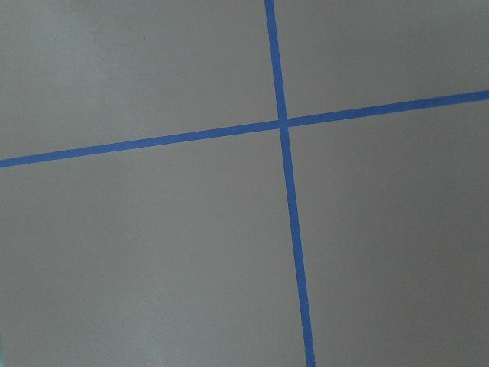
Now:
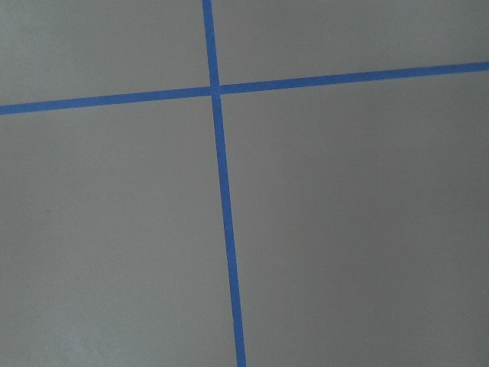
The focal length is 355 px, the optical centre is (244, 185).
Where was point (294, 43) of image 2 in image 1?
[360, 74]
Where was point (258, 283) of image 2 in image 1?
[329, 310]
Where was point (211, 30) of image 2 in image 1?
[278, 66]
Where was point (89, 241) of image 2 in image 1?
[169, 266]
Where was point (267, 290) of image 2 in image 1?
[339, 318]
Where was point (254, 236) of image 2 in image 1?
[324, 264]
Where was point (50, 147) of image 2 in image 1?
[136, 181]
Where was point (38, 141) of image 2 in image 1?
[126, 176]
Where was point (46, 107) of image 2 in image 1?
[132, 145]
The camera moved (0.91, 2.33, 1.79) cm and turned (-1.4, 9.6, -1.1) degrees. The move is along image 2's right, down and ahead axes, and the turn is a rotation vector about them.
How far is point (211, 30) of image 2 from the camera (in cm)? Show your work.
Match in image 1: (278, 66)
Lens distortion: small
Corrected for the turn = (278, 66) rotated by (1.4, -9.6, 1.1) degrees = (221, 57)
Shift in y = 57 - 30 = 27 px
Pixels from centre = 57 - 185 = -128 px
Depth = (focal length * move down - pixels from centre * move ahead) / shift = (355 * 2.33 - (-128) * 1.79) / 27 = (827.15 - (-229.12)) / 27 = 1056.27 / 27 = 39.1 cm
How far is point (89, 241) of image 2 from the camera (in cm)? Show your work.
Match in image 1: (169, 266)
Lens distortion: small
Corrected for the turn = (169, 266) rotated by (1.4, -9.6, 1.1) degrees = (103, 259)
Shift in y = 259 - 241 = 18 px
Pixels from centre = 259 - 185 = 74 px
Depth = (focal length * move down - pixels from centre * move ahead) / shift = (355 * 2.33 - 74 * 1.79) / 18 = (827.15 - 132.46) / 18 = 694.69 / 18 = 38.6 cm
